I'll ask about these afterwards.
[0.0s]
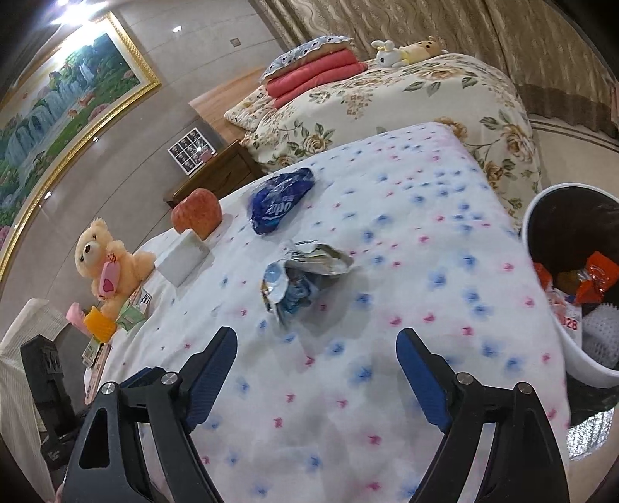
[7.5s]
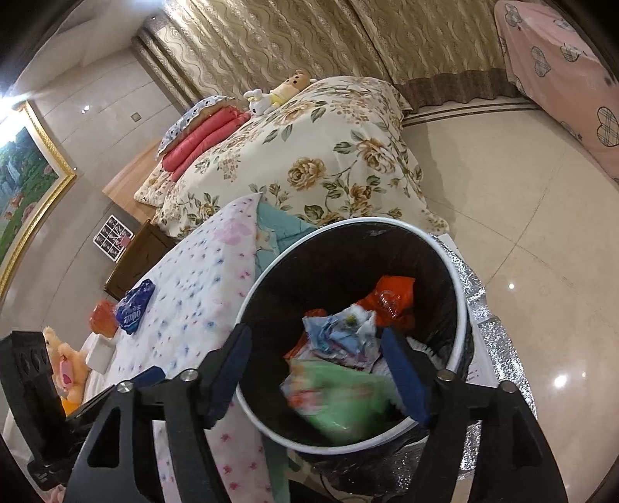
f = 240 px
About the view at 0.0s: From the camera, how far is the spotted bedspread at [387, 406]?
10.7 cm or so.
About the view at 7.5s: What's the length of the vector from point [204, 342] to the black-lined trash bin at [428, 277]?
Somewhere around 21.3 cm.
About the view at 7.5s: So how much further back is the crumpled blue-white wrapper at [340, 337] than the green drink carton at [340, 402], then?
My estimate is 6.6 cm.
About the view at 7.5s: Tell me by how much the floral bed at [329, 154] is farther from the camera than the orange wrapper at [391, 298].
48.2 cm, approximately.
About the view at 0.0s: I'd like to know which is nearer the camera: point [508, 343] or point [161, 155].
Looks like point [508, 343].
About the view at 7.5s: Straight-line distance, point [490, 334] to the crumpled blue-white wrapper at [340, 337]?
I'd say 27.3 cm.
